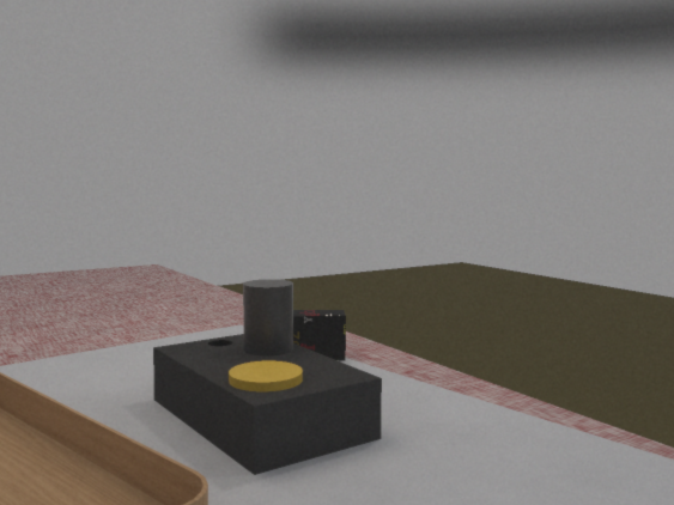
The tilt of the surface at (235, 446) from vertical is 0 deg.
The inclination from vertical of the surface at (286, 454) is 0 deg.
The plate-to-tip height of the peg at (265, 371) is 0.6 cm.
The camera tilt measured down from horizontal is 7 deg.
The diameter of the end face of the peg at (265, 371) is 5.1 cm.
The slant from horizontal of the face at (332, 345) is 90 deg.
